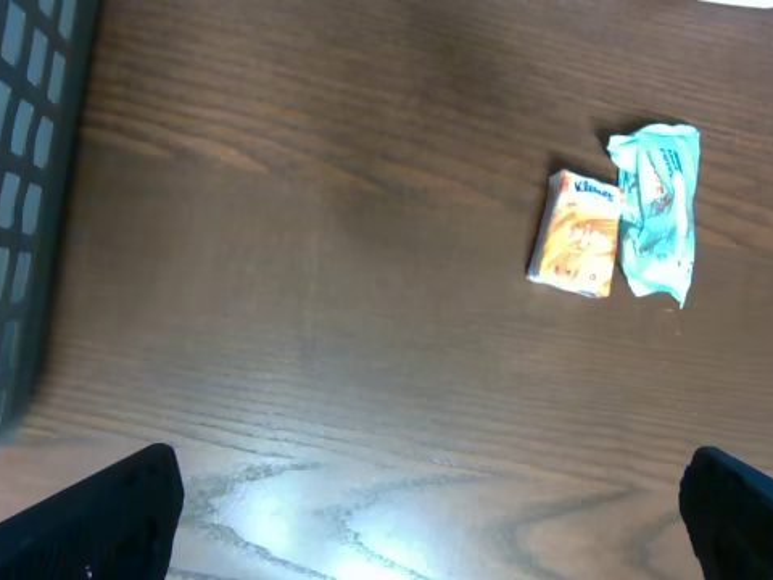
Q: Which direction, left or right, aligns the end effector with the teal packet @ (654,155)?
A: Right, judging by the image.
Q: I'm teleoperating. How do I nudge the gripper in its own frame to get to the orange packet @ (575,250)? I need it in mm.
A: It's 92 millimetres right, 51 millimetres down and 240 millimetres forward in the gripper's frame.
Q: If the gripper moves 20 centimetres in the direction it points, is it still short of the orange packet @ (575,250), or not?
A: Yes.
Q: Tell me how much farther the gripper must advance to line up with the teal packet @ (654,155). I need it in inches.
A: That'd be 10.7 inches.
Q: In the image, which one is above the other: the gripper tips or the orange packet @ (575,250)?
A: In the image, the orange packet @ (575,250) is above the gripper tips.
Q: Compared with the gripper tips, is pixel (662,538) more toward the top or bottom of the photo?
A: Pixel (662,538) is nearer the bottom of the photo than the gripper tips.
